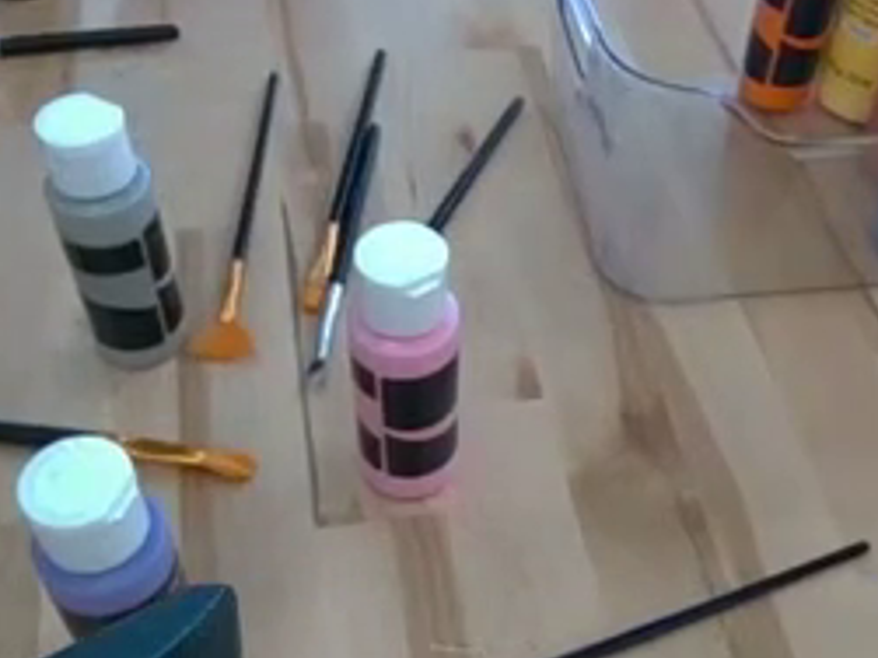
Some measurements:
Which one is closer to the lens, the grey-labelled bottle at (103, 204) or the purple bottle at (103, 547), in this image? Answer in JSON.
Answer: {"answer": "purple bottle"}
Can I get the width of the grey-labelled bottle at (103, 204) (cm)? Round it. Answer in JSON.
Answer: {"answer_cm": 3}
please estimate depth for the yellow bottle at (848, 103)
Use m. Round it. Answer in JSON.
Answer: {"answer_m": 0.51}
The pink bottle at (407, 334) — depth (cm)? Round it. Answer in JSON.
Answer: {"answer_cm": 33}
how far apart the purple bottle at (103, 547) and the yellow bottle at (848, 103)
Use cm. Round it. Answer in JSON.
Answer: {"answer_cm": 39}
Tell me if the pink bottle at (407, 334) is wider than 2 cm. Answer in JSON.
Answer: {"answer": true}
